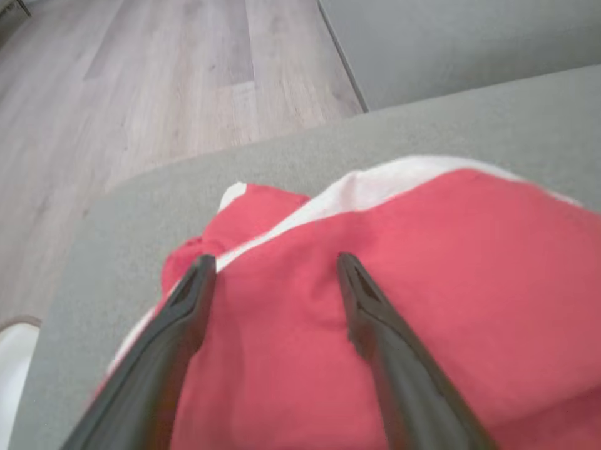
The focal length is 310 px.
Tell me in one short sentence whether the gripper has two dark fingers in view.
Yes, two dark fingers reach in from the bottom of the photo.
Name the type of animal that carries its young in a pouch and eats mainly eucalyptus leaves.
The koala
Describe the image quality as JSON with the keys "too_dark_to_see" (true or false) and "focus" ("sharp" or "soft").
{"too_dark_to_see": false, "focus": "soft"}
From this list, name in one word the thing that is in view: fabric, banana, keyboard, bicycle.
Fabric
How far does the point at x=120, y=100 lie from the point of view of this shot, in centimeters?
101.4 cm
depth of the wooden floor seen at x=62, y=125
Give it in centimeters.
98.4 cm
